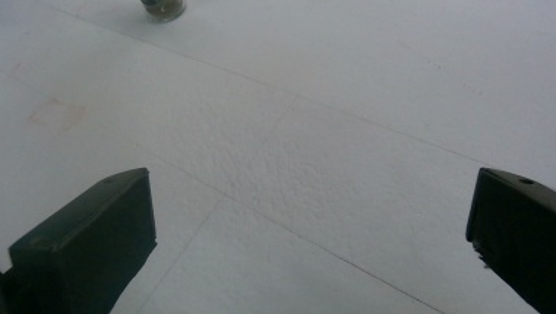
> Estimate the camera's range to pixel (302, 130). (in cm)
The depth is 22.2 centimeters.
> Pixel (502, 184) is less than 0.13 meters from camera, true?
Yes.
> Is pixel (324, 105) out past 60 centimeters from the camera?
No.
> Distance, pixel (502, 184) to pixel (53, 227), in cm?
Approximately 10.2 centimeters.
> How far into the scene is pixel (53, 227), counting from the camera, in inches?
Close to 2.5 inches.
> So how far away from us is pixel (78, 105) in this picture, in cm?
About 26.2 centimeters.
